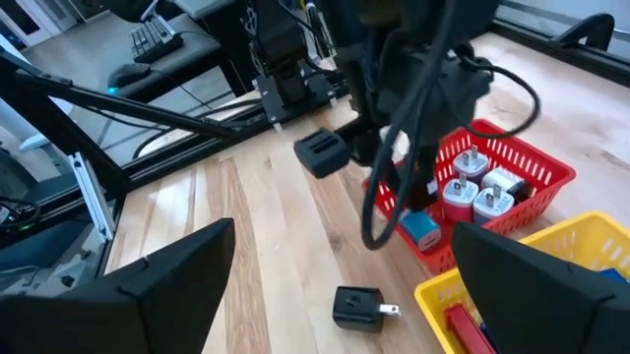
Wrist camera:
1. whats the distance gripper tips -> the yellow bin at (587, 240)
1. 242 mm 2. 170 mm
1
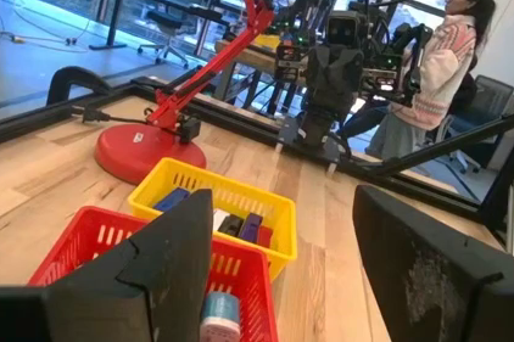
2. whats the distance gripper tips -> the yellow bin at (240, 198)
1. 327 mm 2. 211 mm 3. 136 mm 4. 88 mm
1
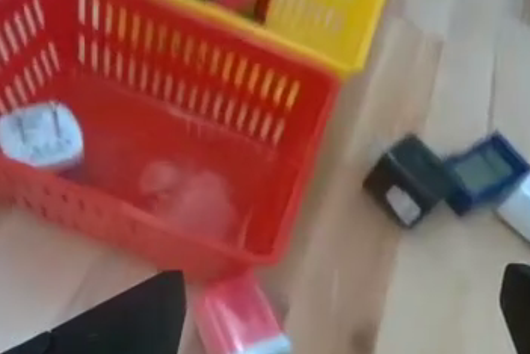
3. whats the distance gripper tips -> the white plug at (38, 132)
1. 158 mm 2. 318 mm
1
